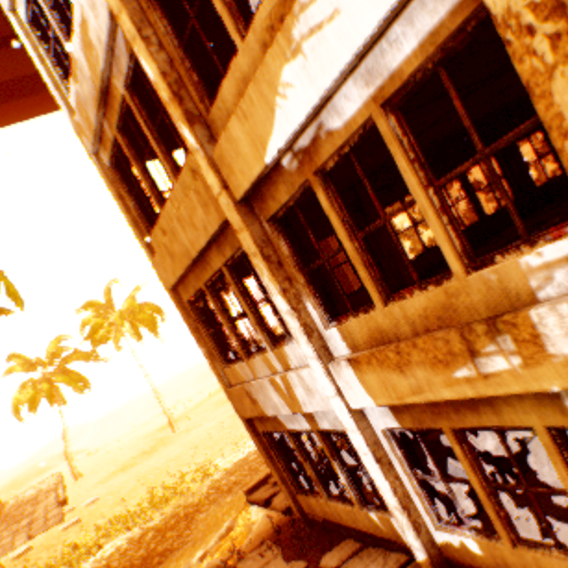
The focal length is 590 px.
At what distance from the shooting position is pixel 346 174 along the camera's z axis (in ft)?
38.7

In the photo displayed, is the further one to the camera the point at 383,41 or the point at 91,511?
the point at 91,511

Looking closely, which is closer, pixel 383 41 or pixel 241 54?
pixel 383 41

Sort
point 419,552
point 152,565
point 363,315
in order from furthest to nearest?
point 152,565
point 419,552
point 363,315

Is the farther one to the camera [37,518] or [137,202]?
[37,518]

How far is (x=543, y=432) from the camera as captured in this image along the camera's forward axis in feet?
15.8

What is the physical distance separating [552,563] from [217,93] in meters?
6.34

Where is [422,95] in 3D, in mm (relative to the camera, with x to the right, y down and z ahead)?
(2016, -2625, 8580)

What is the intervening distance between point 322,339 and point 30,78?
2247cm

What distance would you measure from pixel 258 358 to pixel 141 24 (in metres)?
5.12

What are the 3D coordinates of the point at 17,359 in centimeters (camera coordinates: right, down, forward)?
(-1857, 566, 4361)

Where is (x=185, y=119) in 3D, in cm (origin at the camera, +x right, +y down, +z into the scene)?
(-115, -197, 772)

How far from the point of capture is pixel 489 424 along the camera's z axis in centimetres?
543

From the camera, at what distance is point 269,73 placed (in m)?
5.84

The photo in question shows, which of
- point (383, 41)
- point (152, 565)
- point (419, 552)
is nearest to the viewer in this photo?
point (383, 41)

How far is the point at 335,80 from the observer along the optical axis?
507 centimetres

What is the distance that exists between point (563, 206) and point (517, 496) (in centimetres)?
701

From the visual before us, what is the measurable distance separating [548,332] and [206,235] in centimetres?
596

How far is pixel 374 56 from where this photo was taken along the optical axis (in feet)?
15.5

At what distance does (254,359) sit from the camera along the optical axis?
33.8ft

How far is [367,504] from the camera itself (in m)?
9.19

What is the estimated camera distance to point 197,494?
68.3 ft

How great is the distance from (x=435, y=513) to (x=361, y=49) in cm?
564
